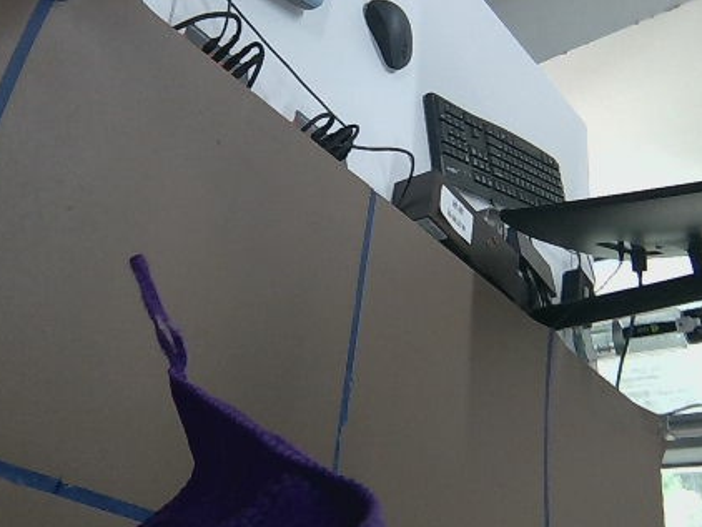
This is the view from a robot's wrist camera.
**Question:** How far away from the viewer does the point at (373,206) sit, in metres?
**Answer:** 0.856

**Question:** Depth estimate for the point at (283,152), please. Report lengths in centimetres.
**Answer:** 75.6

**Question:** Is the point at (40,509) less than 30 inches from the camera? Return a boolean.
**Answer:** True

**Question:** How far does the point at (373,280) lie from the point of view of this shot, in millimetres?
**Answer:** 825

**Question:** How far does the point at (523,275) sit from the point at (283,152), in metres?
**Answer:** 0.604

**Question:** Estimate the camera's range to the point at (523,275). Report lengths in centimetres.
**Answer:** 124.2

